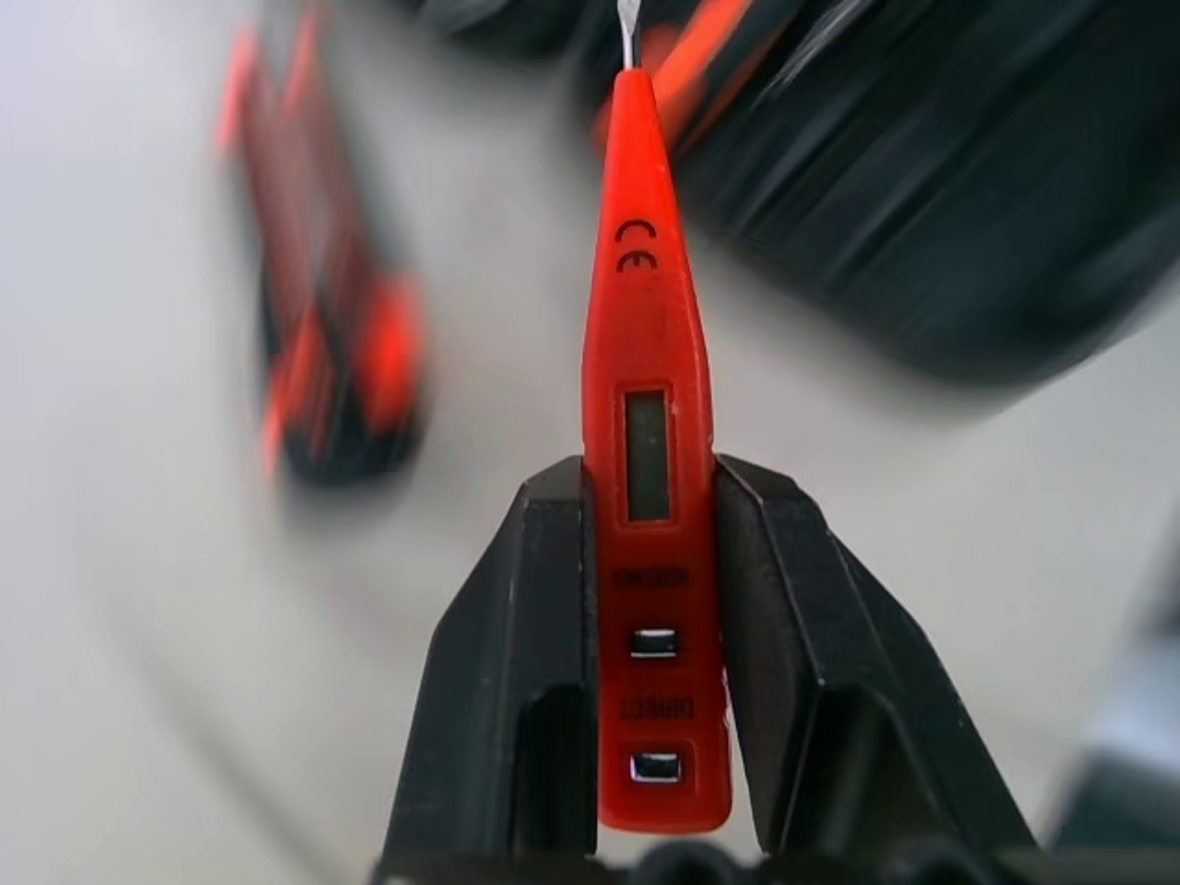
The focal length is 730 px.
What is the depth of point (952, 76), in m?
0.17
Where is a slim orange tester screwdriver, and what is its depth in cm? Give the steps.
Pixel: (649, 452)
Opposite edges: (585, 419), (710, 414)
Apparent span = √((710 - 585)² + (419 - 414)²) = 125 px
Physical span ≈ 1.5 cm
Depth = focal length · physical span / apparent span = 730 · 1.5 / 125 = 8.8 cm
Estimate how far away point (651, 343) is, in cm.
8.9
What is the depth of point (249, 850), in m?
0.13
